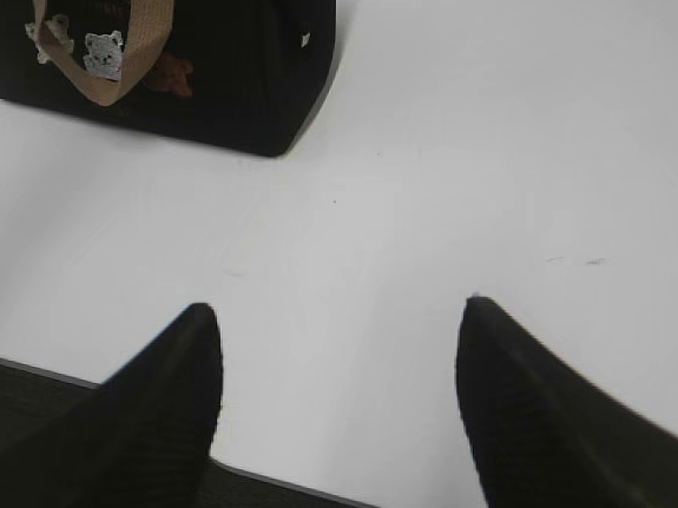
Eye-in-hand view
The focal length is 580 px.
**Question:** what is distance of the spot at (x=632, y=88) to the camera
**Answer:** It's roughly 49.0 cm from the lens.

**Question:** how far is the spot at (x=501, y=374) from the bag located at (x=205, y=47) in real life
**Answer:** They're about 34.9 cm apart.

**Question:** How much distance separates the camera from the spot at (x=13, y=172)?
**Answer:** Depth: 44.9 cm.

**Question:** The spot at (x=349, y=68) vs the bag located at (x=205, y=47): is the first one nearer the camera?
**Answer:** no

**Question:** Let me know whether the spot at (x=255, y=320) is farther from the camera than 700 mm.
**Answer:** no

